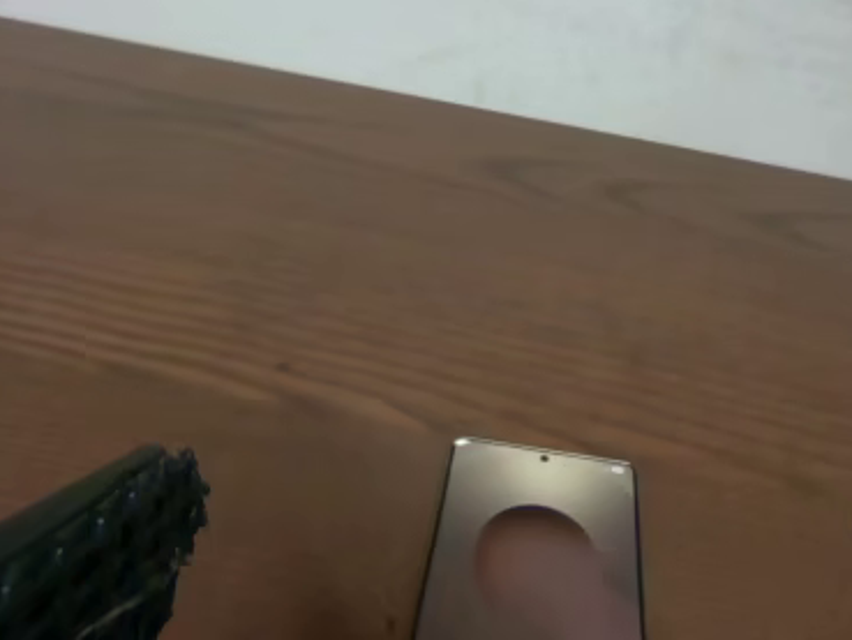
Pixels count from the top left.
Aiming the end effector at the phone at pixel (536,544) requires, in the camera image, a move down.
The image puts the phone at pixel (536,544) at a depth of 27.8cm.
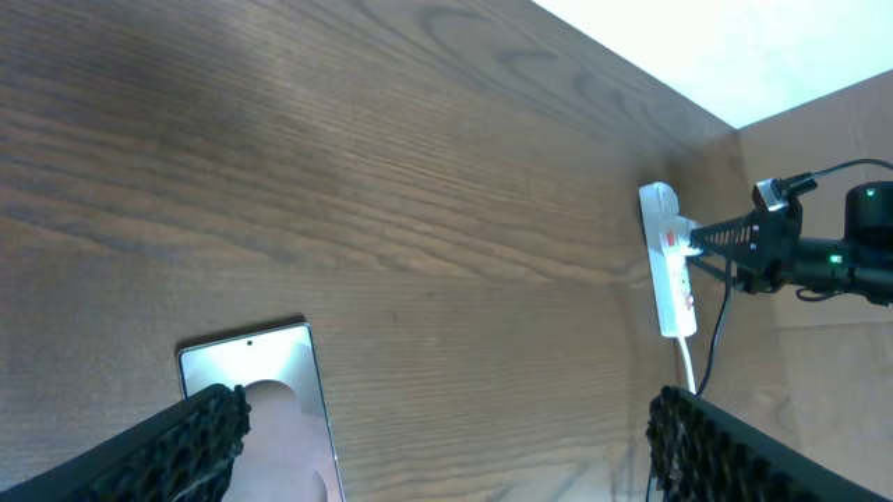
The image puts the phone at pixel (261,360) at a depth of 27.4cm.
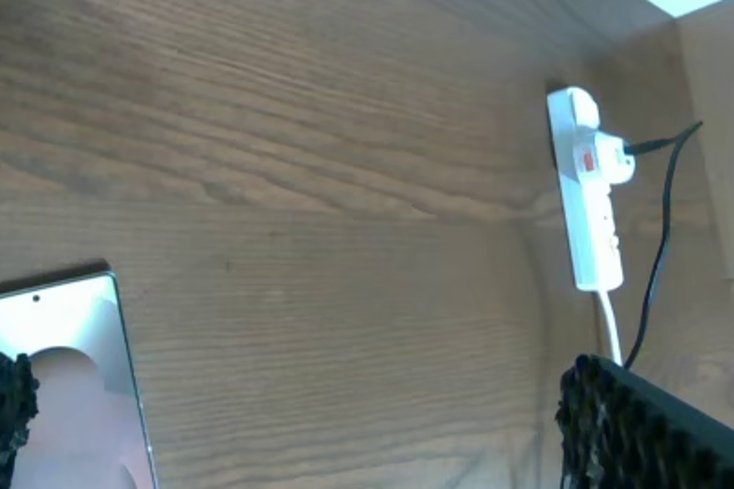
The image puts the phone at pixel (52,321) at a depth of 27.4cm.
